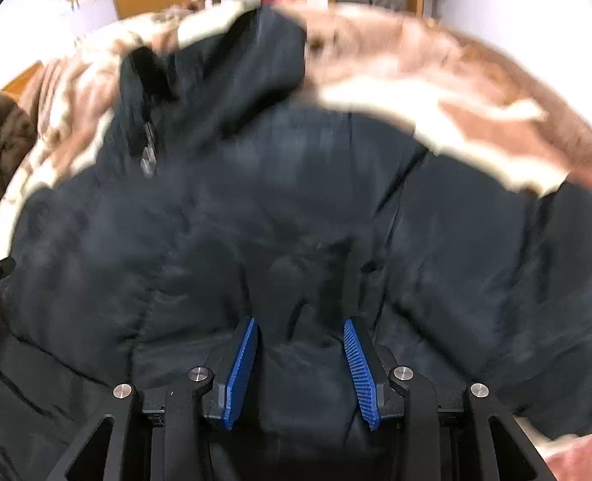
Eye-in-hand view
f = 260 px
The depth at the sleeve located at (515, 279) is 9 centimeters.
The depth at the blanket located at (493, 99) is 27 centimeters.
The depth at pixel (372, 242) is 13 centimeters.
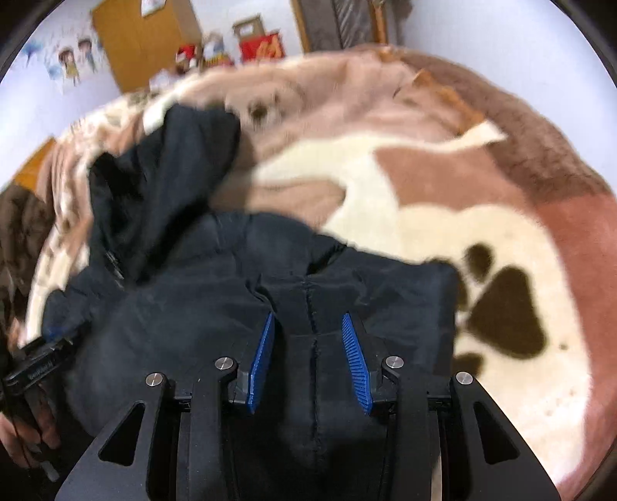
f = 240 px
The depth at the jacket located at (193, 300) is 15 centimeters.
The depth at pixel (344, 189) is 23 centimeters.
The depth at pixel (366, 236) is 19 centimeters.
